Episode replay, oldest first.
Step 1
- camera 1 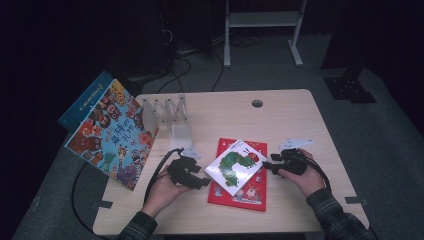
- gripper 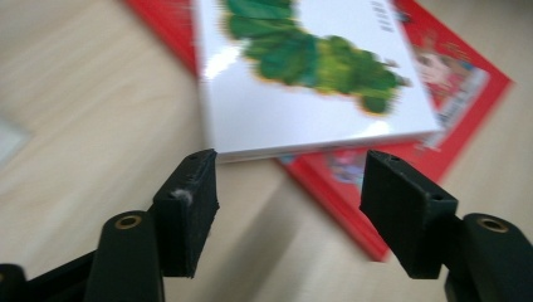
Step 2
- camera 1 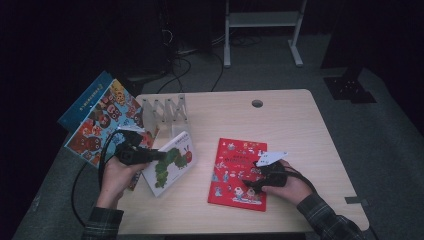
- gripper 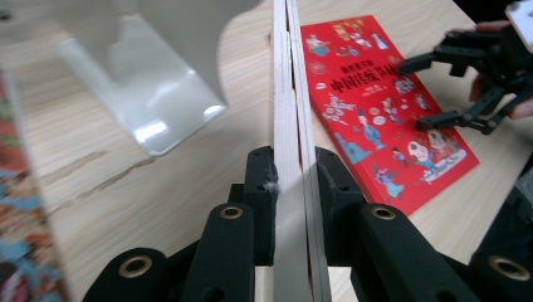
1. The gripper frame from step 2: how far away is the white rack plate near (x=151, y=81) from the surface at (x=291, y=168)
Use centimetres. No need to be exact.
21 centimetres
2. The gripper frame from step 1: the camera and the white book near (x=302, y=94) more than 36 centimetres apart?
nope
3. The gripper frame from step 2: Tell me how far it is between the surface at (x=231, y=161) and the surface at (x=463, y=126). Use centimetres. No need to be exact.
25 centimetres
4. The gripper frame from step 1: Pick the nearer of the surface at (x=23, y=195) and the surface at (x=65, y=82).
the surface at (x=23, y=195)
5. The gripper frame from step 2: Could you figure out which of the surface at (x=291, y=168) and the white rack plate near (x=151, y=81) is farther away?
the white rack plate near (x=151, y=81)
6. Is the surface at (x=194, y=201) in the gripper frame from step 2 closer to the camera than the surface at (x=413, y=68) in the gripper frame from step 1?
nope
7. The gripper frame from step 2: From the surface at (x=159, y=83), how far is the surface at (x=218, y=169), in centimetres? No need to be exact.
10 centimetres
